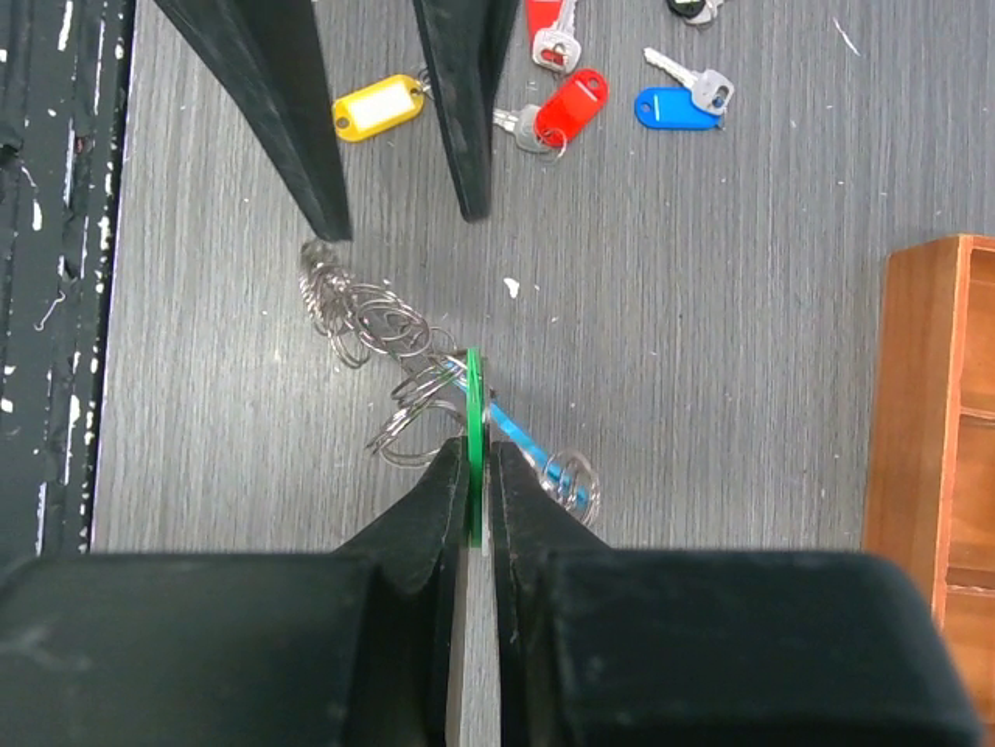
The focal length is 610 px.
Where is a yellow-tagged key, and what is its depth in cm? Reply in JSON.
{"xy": [384, 105], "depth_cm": 30.1}
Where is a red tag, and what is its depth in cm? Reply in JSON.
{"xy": [582, 97], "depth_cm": 31.5}
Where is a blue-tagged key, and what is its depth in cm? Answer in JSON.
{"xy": [661, 108], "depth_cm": 32.2}
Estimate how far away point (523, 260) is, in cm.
31.3
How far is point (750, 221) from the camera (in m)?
0.330
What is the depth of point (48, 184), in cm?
28.2
